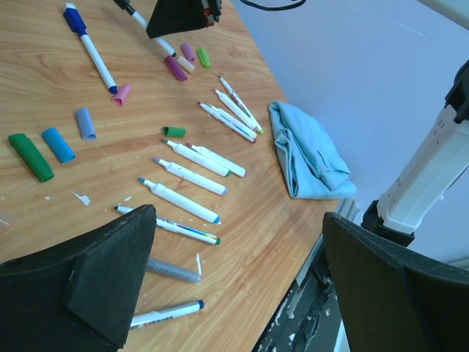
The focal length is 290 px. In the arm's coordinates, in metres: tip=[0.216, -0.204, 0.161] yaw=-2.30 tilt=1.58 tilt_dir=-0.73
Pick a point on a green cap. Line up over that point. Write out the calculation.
Green cap: at (20, 142)
Going straight down, the gripper lands at: (105, 285)
Gap right in the picture ≈ -0.106 m
Gap up in the picture ≈ 0.080 m
Picture right, in the arm's axes = (cos(yaw), sin(yaw)) = (cos(-2.30), sin(-2.30)) = (-0.666, -0.746)
Picture up, in the arm's axes = (-sin(yaw), cos(yaw)) = (0.746, -0.666)
Move = gap right * picture right + gap up * picture up = -0.106 * (-0.666, -0.746) + 0.080 * (0.746, -0.666) = (0.130, 0.026) m
New position = tip + move = (0.216, -0.204) + (0.130, 0.026) = (0.346, -0.178) m
Distance to move = sqrt(0.130^2 + 0.026^2) = 0.133 m
Lined up before the move (within 0.02 m)? 0.133 >= 0.02, so no
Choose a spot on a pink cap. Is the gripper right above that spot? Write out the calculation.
Pink cap: at (119, 98)
Going straight down, the gripper lands at: (105, 285)
Gap right in the picture ≈ -0.055 m (measured in the arm's xy plane; from this camera angle, the point appears right of the landing spot)
Gap up in the picture ≈ 0.189 m
Picture right, in the arm's axes = (cos(yaw), sin(yaw)) = (cos(-2.30), sin(-2.30)) = (-0.666, -0.746)
Picture up, in the arm's axes = (-sin(yaw), cos(yaw)) = (0.746, -0.666)
Move = gap right * picture right + gap up * picture up = -0.055 * (-0.666, -0.746) + 0.189 * (0.746, -0.666) = (0.178, -0.085) m
New position = tip + move = (0.216, -0.204) + (0.178, -0.085) = (0.394, -0.289) m
Distance to move = sqrt(0.178^2 + (-0.085)^2) = 0.197 m
Lined up (within 0.02 m)? 0.197 >= 0.02, so no
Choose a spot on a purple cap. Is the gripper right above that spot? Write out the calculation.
Purple cap: at (170, 60)
Going straight down, the gripper lands at: (105, 285)
Gap right in the picture ≈ -0.018 m (measured in the arm's xy plane; from this camera angle, the point appears right of the landing spot)
Gap up in the picture ≈ 0.326 m
Picture right, in the arm's axes = (cos(yaw), sin(yaw)) = (cos(-2.30), sin(-2.30)) = (-0.666, -0.746)
Picture up, in the arm's axes = (-sin(yaw), cos(yaw)) = (0.746, -0.666)
Move = gap right * picture right + gap up * picture up = -0.018 * (-0.666, -0.746) + 0.326 * (0.746, -0.666) = (0.255, -0.204) m
New position = tip + move = (0.216, -0.204) + (0.255, -0.204) = (0.471, -0.408) m
Distance to move = sqrt(0.255^2 + (-0.204)^2) = 0.327 m
Lined up (within 0.02 m)? 0.327 >= 0.02, so no
